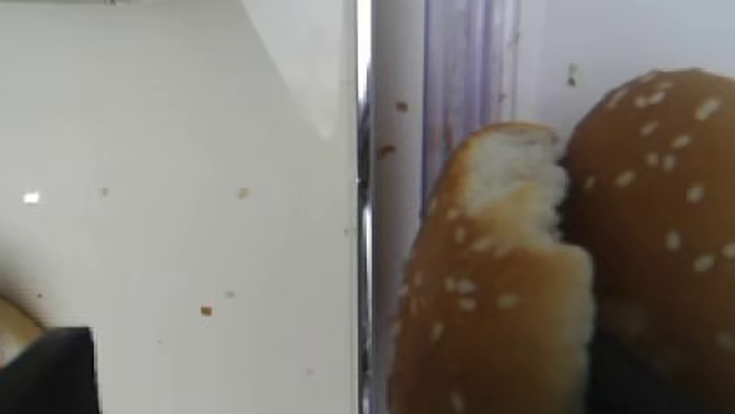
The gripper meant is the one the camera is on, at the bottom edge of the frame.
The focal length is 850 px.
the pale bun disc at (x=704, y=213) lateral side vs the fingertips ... Right.
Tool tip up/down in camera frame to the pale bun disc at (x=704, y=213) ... Up.
